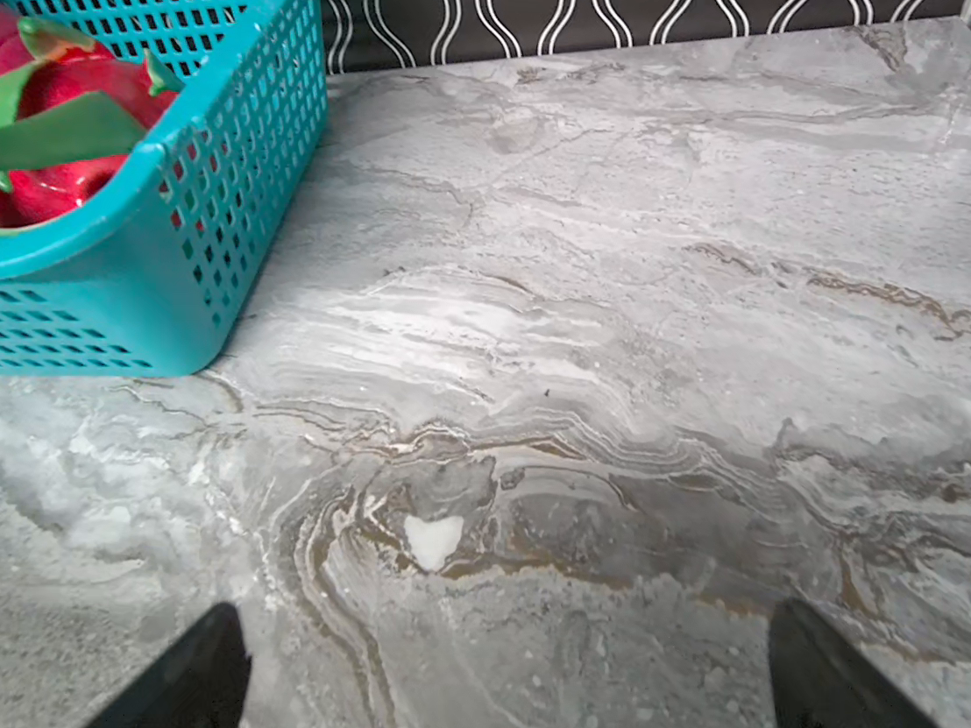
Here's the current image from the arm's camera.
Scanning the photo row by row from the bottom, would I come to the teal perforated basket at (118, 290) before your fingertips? No
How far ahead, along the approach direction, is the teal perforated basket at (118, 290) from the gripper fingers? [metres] 0.122 m
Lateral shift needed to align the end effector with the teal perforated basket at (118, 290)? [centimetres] Left by 13.9 cm
